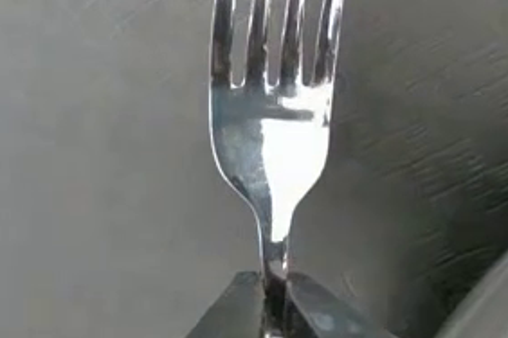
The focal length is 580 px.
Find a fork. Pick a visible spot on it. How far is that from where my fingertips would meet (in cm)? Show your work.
Where the fingertips would meet: at (277, 291), depth ≈ 10.9 cm
Fork: at (267, 108), depth ≈ 10.7 cm
Forward = object depth - fingertip depth = 10.7 - 10.9 = -0.2 cm
Right of the fingertips ≈ -0.2 cm
Down from the fingertips ≈ -3.4 cm
Distance = √(forward² + right² + down²) = √((-0.2)² + (-0.2)² + (-3.4)²) = 3.4 cm
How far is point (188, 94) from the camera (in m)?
0.143
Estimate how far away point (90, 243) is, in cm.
16.1
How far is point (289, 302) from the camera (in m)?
0.096
